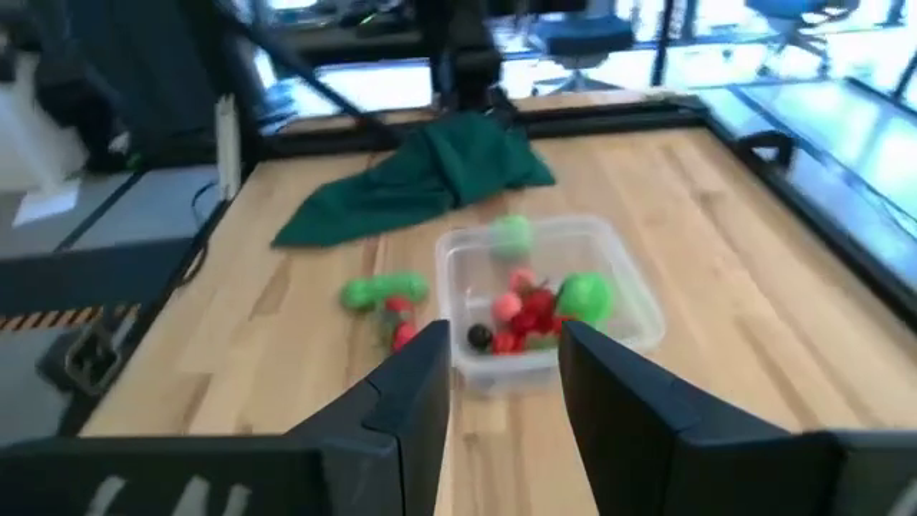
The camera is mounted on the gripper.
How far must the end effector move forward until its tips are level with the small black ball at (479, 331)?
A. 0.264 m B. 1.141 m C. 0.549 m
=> A.
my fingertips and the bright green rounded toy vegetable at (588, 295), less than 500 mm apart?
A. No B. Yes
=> B.
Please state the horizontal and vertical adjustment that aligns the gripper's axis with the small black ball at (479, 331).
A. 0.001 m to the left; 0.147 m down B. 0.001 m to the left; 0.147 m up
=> A.
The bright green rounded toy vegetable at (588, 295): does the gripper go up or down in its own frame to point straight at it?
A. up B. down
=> B.
